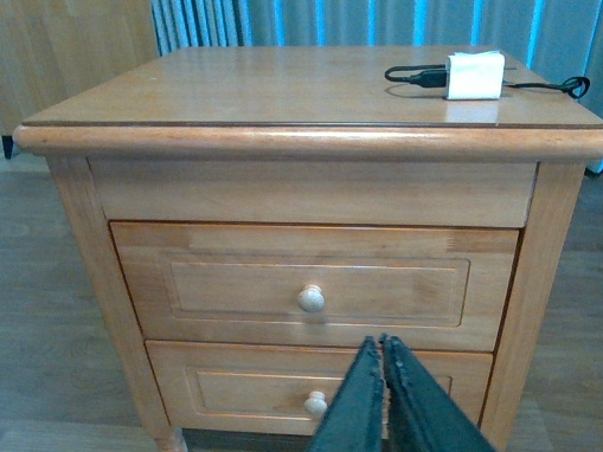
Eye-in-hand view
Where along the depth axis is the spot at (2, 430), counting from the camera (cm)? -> 74.0 cm
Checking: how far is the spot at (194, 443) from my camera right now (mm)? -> 690 mm
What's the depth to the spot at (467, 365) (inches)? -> 18.7 in
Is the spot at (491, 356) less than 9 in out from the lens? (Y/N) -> N
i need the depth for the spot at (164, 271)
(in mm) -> 463 mm
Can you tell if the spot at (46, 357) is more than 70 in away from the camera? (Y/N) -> N
